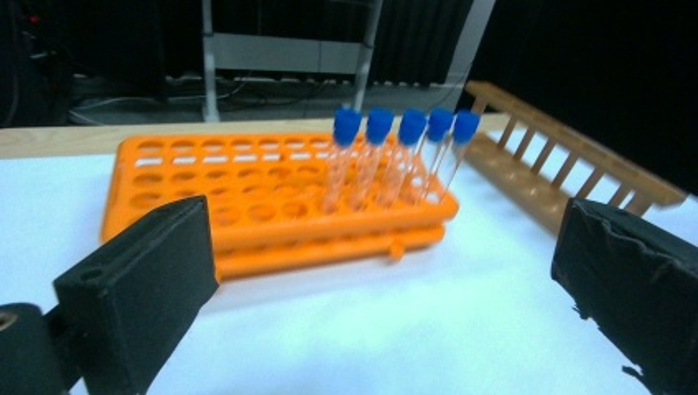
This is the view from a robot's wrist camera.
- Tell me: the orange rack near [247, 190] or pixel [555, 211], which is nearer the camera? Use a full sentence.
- Comparing how far the orange rack near [247, 190] and pixel [555, 211] are from the camera, the nearer is the orange rack near [247, 190].
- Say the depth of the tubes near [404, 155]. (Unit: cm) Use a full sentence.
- Relative to the camera, the tubes near [404, 155] sits at a depth of 23.7 centimetres.
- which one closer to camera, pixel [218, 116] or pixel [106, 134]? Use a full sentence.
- Between pixel [218, 116] and pixel [106, 134], the one more in the foreground is pixel [106, 134].
